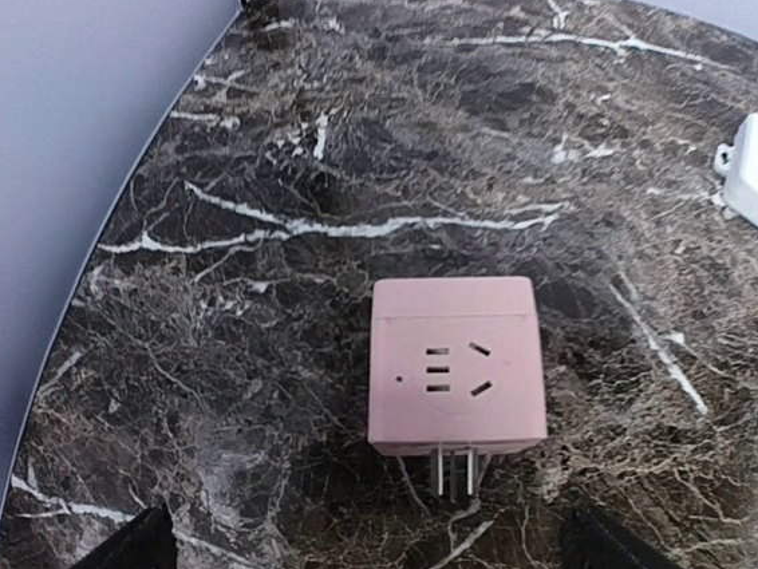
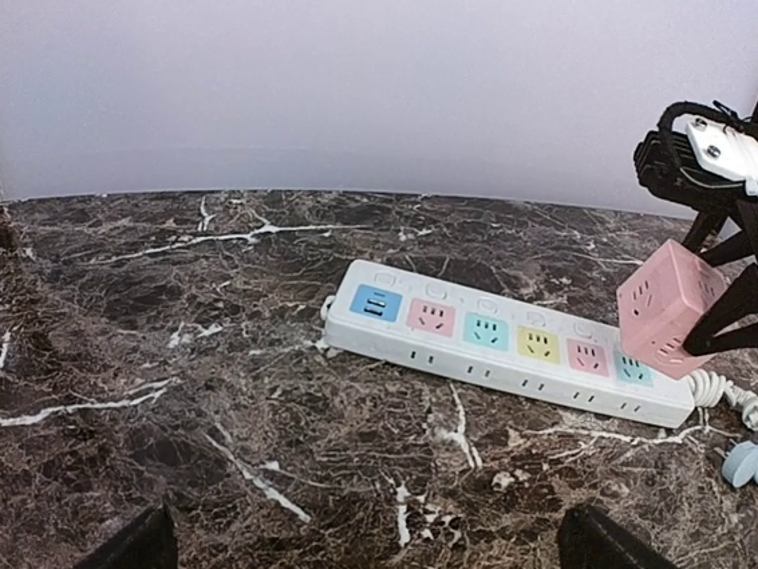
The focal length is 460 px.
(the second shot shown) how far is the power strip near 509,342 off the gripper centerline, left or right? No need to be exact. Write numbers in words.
ten centimetres to the right
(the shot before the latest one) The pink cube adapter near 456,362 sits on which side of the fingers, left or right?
right
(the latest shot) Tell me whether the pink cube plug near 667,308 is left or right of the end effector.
right
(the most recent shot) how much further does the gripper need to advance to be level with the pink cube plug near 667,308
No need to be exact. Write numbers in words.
fourteen centimetres
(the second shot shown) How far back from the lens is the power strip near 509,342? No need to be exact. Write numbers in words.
thirty-two centimetres
